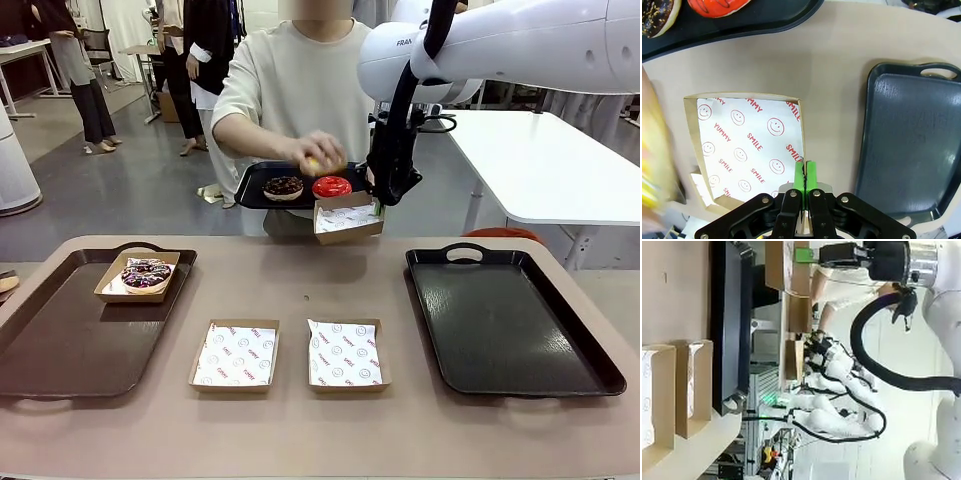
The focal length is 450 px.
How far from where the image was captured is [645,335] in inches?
22.23

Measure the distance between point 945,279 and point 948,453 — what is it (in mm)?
360

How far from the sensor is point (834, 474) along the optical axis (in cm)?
283.9

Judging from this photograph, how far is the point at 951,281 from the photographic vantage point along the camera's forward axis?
73.5 cm

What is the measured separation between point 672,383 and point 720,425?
0.426m

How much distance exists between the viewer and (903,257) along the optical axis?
0.715m

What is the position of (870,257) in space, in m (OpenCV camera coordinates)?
(0.118, -0.172, 0.733)

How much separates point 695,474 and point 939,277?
1.863ft

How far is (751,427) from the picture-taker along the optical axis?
9.051 ft

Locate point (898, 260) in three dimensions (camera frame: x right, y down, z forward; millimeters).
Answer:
(163, -166, 718)

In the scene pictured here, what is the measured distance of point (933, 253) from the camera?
72.5 centimetres

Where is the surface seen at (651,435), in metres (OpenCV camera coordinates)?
(-0.199, 0.098, 0.564)

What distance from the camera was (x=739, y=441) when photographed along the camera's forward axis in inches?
108.48

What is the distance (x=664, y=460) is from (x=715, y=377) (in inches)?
10.20

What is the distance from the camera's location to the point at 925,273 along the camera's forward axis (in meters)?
0.735

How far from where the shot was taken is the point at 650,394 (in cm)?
56.6

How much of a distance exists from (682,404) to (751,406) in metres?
2.137

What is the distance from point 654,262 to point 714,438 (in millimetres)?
474
